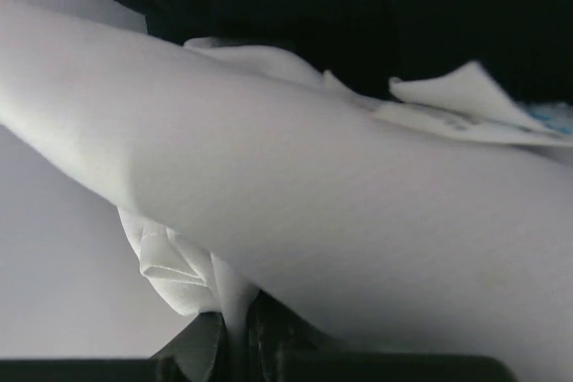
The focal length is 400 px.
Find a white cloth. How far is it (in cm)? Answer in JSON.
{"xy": [399, 237], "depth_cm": 8.9}
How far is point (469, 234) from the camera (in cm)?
8.5
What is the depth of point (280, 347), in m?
0.087
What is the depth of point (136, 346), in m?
0.237
